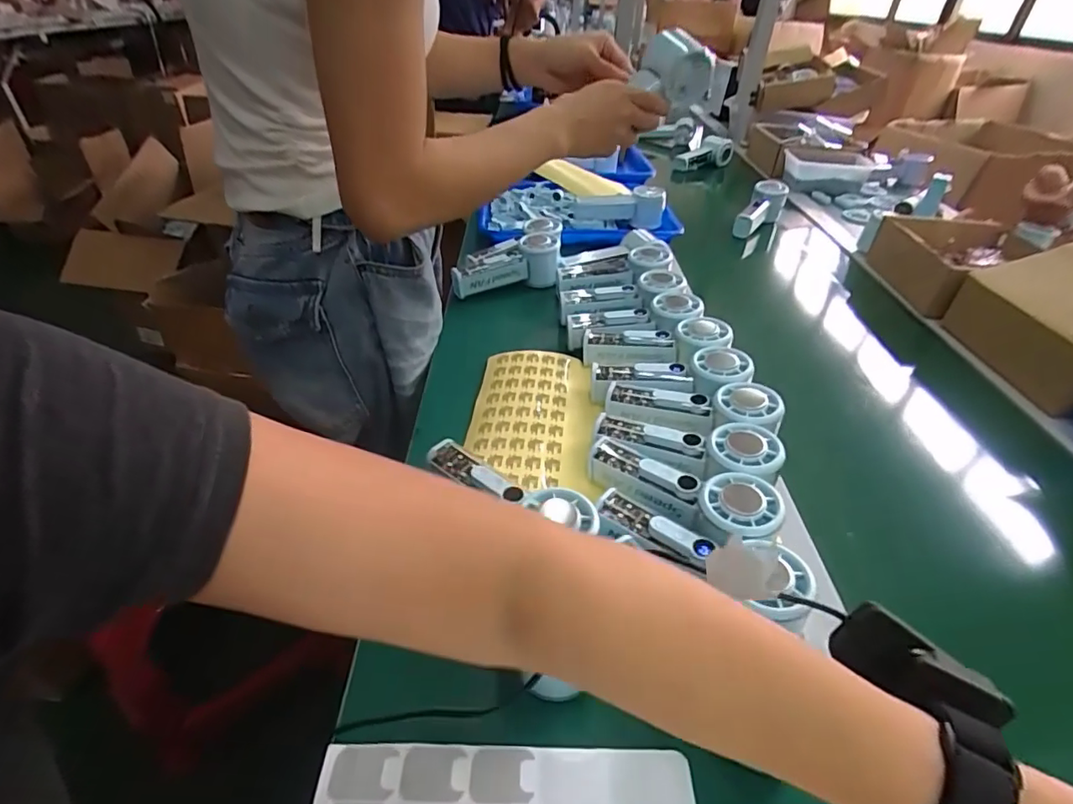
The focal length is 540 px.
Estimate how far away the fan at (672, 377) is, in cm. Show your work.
Edge pixels: (590, 388), (754, 365)
Actual span ≈ 16.4 cm
Apparent span = √((754 − 590)² + (388 − 365)²) = 166 px
Distance from the camera = focal length × actual span ÷ apparent span = 540 × 16.4 ÷ 166 = 53.3 cm
